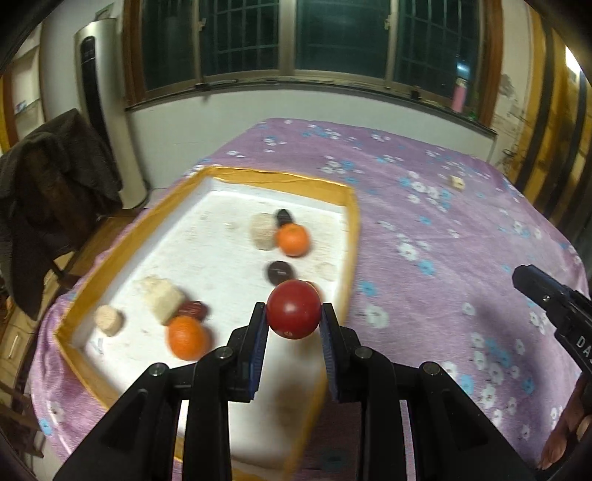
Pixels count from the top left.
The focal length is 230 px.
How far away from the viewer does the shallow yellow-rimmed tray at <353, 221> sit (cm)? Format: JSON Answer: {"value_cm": 22.3}
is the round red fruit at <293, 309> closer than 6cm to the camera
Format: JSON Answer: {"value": false}
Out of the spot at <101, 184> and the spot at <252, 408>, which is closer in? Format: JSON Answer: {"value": "spot at <252, 408>"}
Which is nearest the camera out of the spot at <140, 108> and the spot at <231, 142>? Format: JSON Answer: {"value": "spot at <231, 142>"}
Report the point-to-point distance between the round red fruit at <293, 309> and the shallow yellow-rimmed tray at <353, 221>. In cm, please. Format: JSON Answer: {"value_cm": 14.5}
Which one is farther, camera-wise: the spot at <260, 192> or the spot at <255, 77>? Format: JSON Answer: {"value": "spot at <255, 77>"}
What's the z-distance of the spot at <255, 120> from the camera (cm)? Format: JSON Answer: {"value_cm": 121.4}
